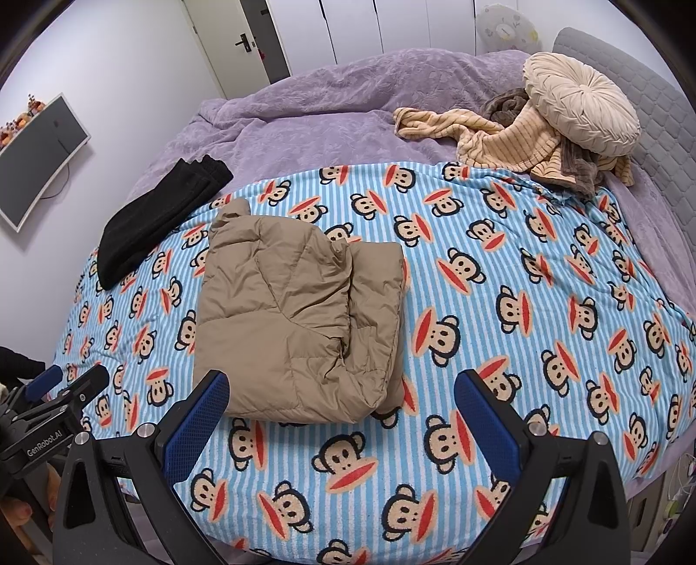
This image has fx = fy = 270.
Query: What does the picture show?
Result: A gripper is over a bed with a blue striped, monkey-print blanket, on which lie a folded tan padded garment and a black cloth, with a round cushion and a crumpled beige garment near the headboard.
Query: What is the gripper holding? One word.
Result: Nothing
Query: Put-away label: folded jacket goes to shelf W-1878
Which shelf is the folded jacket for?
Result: Shelf W-1878
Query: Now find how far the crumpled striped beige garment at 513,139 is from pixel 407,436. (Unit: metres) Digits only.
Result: 0.679
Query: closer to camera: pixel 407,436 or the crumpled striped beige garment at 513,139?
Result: pixel 407,436
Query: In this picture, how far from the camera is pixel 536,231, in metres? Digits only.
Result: 0.408
